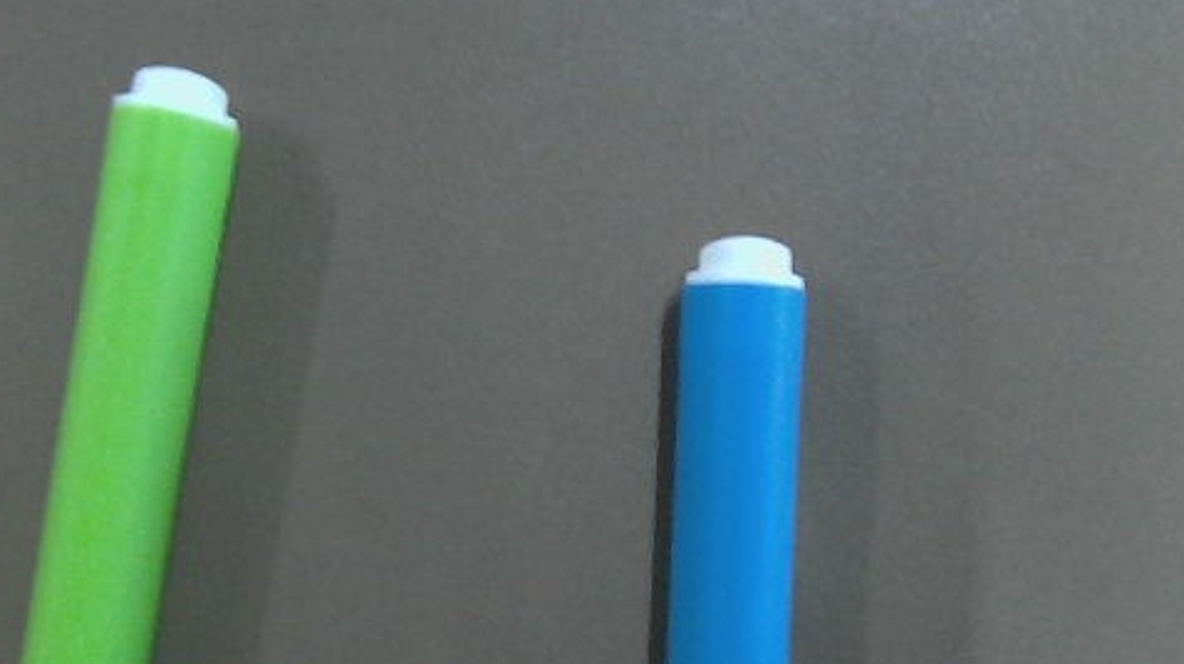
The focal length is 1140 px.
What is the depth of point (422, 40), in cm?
15.6
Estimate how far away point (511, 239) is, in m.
0.155
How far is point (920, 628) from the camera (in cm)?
15.5
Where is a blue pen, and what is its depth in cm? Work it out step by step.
Location: (739, 590)
Edges: (669, 584), (790, 589)
Span in the image = √((790 − 669)² + (589 − 584)²) = 121 px
Real span ≈ 1.5 cm
Depth = focal length × real span ÷ span in the image = 1140 × 1.5 ÷ 121 = 14.1 cm
